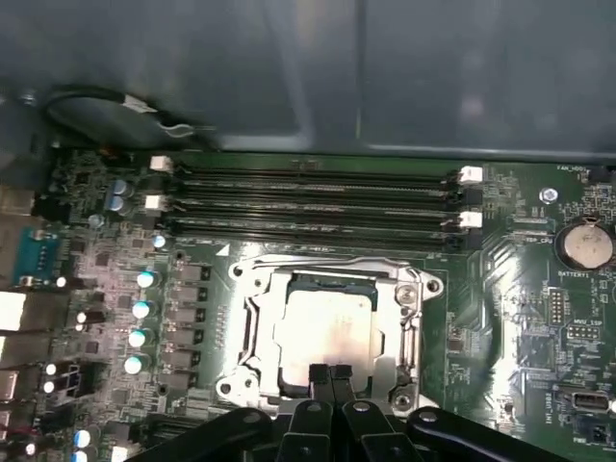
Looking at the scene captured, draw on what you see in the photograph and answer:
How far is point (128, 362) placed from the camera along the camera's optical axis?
181mm

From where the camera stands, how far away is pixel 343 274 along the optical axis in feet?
0.592

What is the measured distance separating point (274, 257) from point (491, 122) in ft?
0.368

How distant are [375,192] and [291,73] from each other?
0.076 metres

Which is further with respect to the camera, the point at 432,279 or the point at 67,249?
the point at 67,249

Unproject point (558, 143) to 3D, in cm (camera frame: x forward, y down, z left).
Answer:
(16.7, -4.0, -11.2)

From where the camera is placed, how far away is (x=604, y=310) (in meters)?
0.169

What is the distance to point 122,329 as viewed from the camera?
0.633 ft

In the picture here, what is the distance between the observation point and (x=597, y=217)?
17.5 centimetres

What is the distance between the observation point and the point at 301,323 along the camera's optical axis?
0.577ft

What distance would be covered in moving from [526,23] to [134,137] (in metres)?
0.175

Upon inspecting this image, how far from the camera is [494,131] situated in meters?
0.161

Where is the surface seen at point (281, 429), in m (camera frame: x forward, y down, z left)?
(0.109, 0.056, 0.007)

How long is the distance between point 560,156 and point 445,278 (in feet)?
0.259

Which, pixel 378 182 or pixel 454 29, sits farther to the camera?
pixel 378 182

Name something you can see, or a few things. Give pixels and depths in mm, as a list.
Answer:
- green board (500, 319): 173 mm
- cpu cover (265, 337): 178 mm
- round battery (586, 243): 168 mm

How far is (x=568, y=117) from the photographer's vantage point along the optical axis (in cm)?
14.5
